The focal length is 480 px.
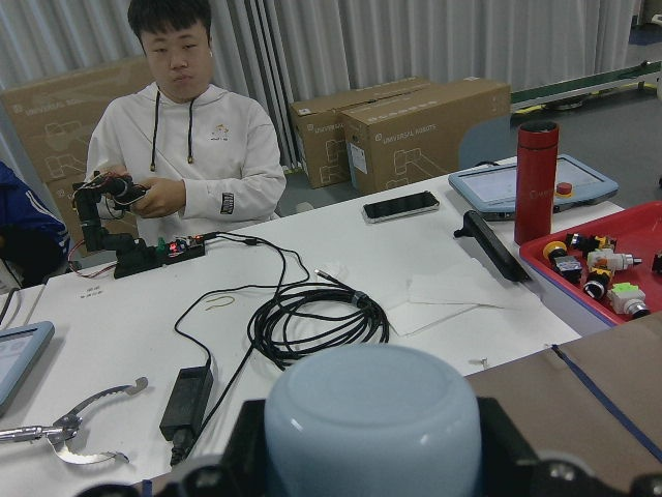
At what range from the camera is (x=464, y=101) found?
2.688 metres

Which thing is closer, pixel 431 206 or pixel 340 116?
pixel 431 206

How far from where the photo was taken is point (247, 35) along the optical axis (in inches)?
117.49

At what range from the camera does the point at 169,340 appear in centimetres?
82.6

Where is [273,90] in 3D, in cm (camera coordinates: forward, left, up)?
(315.7, 39.1, 103.6)

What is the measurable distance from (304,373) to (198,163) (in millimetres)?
1293

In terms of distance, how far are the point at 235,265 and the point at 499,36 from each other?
3.191 meters

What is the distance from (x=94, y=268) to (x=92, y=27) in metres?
2.259

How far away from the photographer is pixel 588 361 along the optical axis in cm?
54.6

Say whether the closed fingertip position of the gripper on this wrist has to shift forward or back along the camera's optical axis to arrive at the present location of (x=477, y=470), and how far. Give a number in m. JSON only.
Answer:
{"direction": "back", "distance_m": 0.041}

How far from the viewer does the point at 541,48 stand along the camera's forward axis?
11.545 ft

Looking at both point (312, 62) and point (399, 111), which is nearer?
point (399, 111)

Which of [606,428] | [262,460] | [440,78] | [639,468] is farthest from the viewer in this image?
[440,78]

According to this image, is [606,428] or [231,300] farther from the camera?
[231,300]

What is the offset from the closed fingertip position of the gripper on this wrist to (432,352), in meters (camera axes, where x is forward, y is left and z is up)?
(0.543, -0.134, -0.094)

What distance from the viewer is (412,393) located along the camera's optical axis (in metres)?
0.121

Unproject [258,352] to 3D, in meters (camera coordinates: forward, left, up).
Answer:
(0.762, 0.119, -0.165)

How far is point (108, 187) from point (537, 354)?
3.068ft

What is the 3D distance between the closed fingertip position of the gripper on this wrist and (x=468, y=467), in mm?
51

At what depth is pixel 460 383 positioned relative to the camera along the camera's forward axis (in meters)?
0.126

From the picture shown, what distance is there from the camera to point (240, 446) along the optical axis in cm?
12.4

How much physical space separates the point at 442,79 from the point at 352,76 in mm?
688

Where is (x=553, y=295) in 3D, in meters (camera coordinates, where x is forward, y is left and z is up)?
(0.747, -0.343, -0.073)

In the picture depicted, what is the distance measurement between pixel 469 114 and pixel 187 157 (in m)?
1.889

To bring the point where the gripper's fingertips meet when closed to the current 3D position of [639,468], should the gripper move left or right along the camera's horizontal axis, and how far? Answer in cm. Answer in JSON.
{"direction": "right", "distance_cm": 26.7}

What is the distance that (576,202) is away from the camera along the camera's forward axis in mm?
957

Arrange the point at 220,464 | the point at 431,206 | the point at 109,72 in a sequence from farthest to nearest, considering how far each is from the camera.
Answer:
the point at 109,72 → the point at 431,206 → the point at 220,464
